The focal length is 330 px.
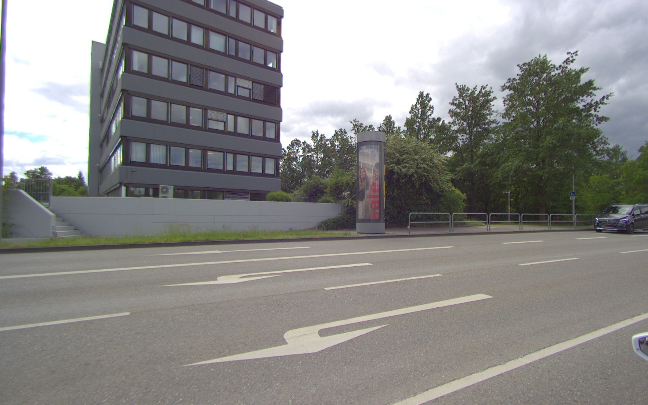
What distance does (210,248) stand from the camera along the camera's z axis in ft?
31.6

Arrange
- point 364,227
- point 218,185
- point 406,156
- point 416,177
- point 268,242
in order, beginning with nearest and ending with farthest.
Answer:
point 268,242, point 364,227, point 406,156, point 416,177, point 218,185

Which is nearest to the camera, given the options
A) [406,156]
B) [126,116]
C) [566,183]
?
[406,156]

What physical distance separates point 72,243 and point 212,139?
801 inches

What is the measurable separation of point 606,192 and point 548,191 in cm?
2234

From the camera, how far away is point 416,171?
21519mm

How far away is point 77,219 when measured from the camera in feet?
51.6

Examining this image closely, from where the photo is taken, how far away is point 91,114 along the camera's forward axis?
1795 inches

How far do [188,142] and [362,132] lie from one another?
57.2ft

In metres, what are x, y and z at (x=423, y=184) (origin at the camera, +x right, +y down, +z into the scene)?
(6.41, -1.31, 21.90)

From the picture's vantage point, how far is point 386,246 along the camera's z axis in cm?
1095

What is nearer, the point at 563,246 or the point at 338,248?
the point at 338,248

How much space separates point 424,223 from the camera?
71.2 feet

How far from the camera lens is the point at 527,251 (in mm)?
10411

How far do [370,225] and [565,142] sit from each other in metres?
25.5

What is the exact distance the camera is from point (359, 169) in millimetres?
16283

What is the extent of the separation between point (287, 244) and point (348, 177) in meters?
10.8

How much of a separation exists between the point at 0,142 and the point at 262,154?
2225 cm

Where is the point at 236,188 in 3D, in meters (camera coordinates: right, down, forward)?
(-8.09, -1.43, 30.00)

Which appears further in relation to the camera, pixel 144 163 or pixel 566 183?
pixel 566 183

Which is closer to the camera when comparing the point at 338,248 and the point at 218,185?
the point at 338,248

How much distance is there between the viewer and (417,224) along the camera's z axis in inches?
800

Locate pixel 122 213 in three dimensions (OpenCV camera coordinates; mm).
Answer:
(-9685, 373, 15801)
